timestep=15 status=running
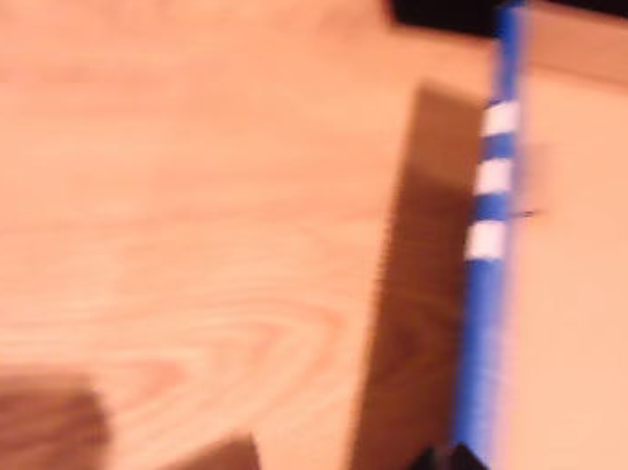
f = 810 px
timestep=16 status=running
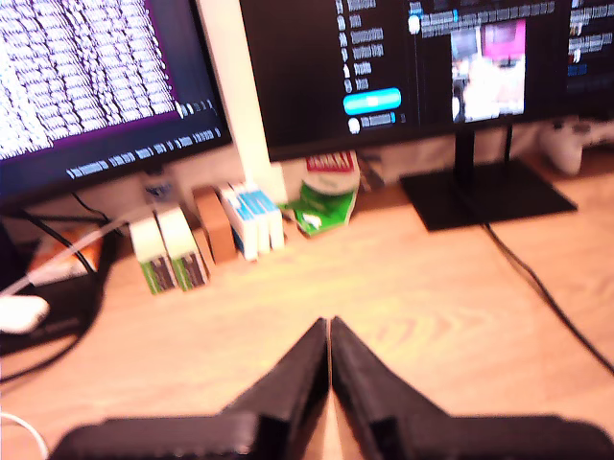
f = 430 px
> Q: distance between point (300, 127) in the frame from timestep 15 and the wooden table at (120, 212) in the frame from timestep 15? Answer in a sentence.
distance from point (300, 127) in the frame from timestep 15 to the wooden table at (120, 212) in the frame from timestep 15 is roughly 3.4 in
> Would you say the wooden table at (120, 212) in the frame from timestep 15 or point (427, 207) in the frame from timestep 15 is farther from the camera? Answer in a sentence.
Comparing point (427, 207) in the frame from timestep 15 and the wooden table at (120, 212) in the frame from timestep 15, the more distant object is point (427, 207) in the frame from timestep 15.
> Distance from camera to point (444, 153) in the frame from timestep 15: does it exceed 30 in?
nope
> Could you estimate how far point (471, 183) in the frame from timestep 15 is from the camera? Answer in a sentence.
Measured from the camera, point (471, 183) in the frame from timestep 15 is 14.2 in away.
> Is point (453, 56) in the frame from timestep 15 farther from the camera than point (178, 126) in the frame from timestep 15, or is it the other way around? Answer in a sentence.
When point (453, 56) in the frame from timestep 15 and point (178, 126) in the frame from timestep 15 are compared by camera distance, the farther is point (453, 56) in the frame from timestep 15.
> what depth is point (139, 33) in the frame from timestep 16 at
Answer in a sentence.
Seen from the camera, point (139, 33) in the frame from timestep 16 lies at a depth of 18.4 in.
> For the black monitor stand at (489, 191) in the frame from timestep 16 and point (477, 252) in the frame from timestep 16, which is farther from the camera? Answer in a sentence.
Depth comparison of the black monitor stand at (489, 191) in the frame from timestep 16 and point (477, 252) in the frame from timestep 16: the farther is the black monitor stand at (489, 191) in the frame from timestep 16.
